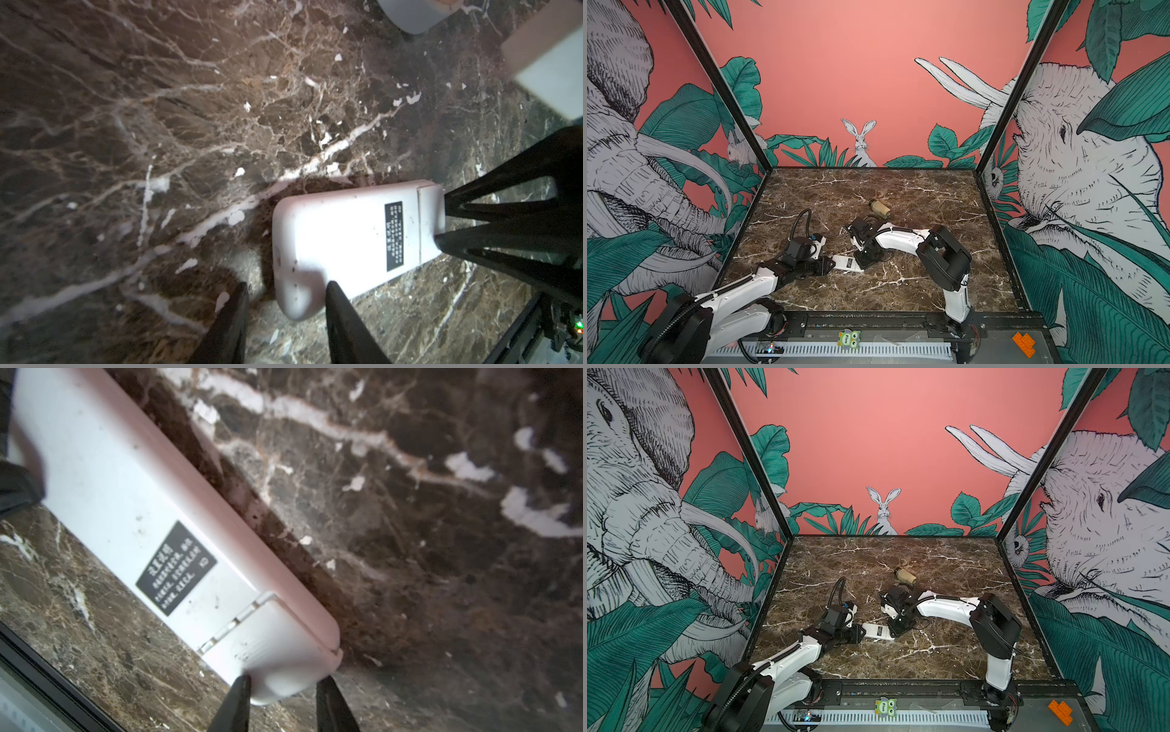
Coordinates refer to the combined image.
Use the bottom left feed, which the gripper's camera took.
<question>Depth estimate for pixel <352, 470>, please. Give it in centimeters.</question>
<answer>About 7.5 cm.</answer>
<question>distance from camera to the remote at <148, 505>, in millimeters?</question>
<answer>I'd say 74 mm.</answer>
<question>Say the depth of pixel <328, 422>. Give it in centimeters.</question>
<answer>Roughly 7.2 cm from the viewpoint.</answer>
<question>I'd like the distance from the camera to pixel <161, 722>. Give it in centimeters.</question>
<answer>Depth: 15.4 cm.</answer>
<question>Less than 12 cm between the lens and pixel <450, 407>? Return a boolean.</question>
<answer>True</answer>
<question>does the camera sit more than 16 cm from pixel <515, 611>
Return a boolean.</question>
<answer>False</answer>
